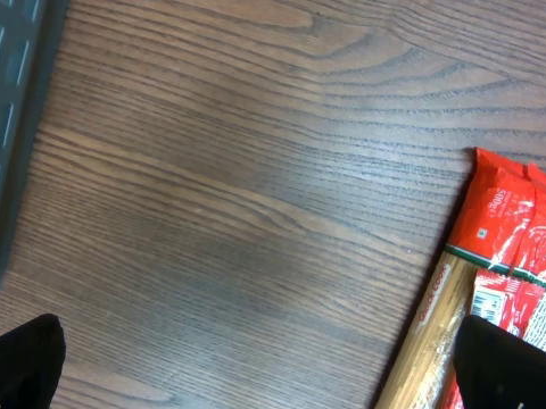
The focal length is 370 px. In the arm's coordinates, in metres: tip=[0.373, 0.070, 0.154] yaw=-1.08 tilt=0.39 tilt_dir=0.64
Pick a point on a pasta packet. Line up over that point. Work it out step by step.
Pasta packet: at (510, 307)
Spot straight below the gripper: (267, 237)
Offset right in the image ≈ 0.140 m
Offset up in the image ≈ -0.032 m
Image right, in the arm's axes = (cos(yaw), sin(yaw)) = (cos(-1.08), sin(-1.08)) = (0.471, -0.882)
Image up, in the arm's axes = (-sin(yaw), cos(yaw)) = (0.882, 0.471)
Move = offset right × image right + offset up × image up = 0.140 × (0.471, -0.882) + (-0.032) × (0.882, 0.471) = (0.038, -0.139) m
New position = tip + move = (0.373, 0.070) + (0.038, -0.139) = (0.411, -0.069) m
Length of the move = √(0.038² + (-0.139)²) = 0.144 m
Lined up before the move (within 0.02 m)? 0.144 ≥ 0.02, so no
